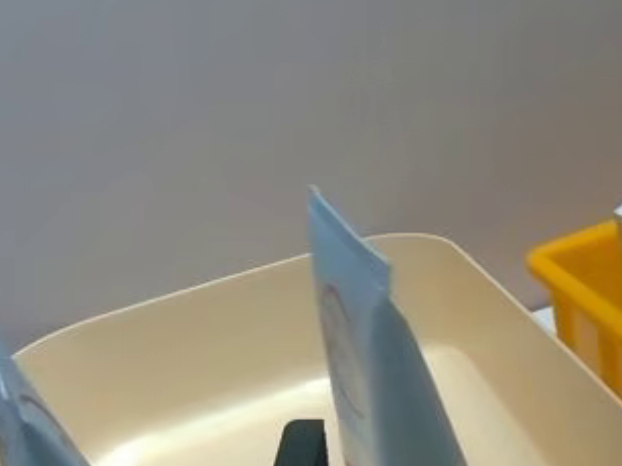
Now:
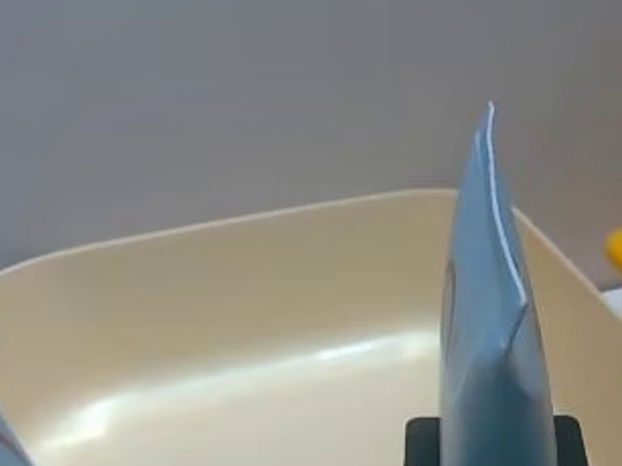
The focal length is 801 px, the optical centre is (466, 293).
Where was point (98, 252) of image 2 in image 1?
[110, 319]
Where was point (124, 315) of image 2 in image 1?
[137, 370]
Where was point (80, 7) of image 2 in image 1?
[77, 123]
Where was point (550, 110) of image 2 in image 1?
[474, 157]
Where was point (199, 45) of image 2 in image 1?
[175, 141]
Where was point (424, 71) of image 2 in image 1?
[362, 139]
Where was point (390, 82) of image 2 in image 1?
[334, 151]
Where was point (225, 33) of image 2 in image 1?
[195, 129]
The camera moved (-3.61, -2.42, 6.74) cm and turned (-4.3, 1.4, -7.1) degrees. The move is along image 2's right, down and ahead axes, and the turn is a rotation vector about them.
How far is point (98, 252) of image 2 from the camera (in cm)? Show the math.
Match in image 1: (110, 319)
Lens distortion: small
With the camera's turn undone = (110, 319) rotated by (4.3, -1.4, 7.1) degrees = (89, 213)
Shift in y = 213 - 252 = -39 px
Pixels from centre = 213 - 293 = -80 px
Depth = (focal length * move down - pixels from centre * move ahead) / shift = (801 * (-2.42) - (-80) * 6.74) / (-39) = (-1938.42 - (-539.2)) / (-39) = -1399.22 / (-39) = 35.9 cm
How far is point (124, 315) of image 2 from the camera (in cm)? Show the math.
Match in image 1: (137, 370)
Lens distortion: small
With the camera's turn undone = (137, 370) rotated by (4.3, -1.4, 7.1) degrees = (111, 268)
Shift in y = 268 - 315 = -47 px
Pixels from centre = 268 - 293 = -25 px
Depth = (focal length * move down - pixels from centre * move ahead) / shift = (801 * (-2.42) - (-25) * 6.74) / (-47) = (-1938.42 - (-168.5)) / (-47) = -1769.92 / (-47) = 37.7 cm
